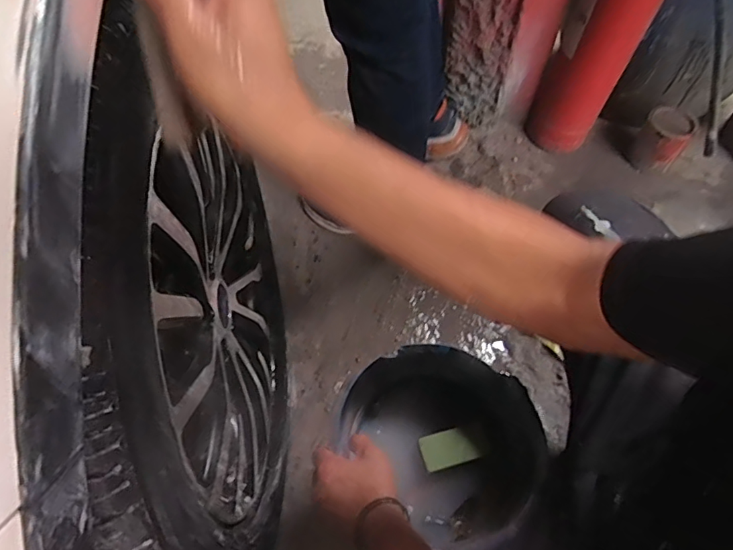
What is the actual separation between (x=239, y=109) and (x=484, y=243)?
0.175 m

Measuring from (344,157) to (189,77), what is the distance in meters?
0.096

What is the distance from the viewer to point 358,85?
742 mm

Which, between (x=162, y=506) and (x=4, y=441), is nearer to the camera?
(x=4, y=441)

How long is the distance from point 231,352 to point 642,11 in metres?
0.853

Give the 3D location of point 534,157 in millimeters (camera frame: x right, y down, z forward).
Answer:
(375, -263, 1121)

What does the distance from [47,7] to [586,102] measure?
1.014m

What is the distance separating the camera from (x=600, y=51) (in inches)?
36.47

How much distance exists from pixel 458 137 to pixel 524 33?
0.785ft

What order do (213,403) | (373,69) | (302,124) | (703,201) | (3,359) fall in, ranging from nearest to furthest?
1. (3,359)
2. (302,124)
3. (213,403)
4. (373,69)
5. (703,201)

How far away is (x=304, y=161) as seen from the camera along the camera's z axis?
30.2 centimetres

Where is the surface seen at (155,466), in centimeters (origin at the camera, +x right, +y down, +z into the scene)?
(-14.0, 12.7, 33.2)

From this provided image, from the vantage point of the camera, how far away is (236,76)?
270mm

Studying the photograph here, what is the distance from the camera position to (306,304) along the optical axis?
1.008 metres

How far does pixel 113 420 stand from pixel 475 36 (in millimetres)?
977

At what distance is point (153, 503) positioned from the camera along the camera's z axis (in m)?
0.329

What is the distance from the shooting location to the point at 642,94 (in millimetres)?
1030

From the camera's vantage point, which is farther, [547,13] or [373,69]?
[547,13]

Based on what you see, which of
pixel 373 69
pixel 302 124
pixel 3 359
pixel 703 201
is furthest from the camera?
pixel 703 201

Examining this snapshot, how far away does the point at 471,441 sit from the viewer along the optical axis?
70.3 cm

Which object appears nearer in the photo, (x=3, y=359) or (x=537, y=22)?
(x=3, y=359)

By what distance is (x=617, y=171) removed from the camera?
1.080m

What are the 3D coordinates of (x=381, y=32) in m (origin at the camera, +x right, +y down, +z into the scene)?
(0.020, -0.321, 0.663)
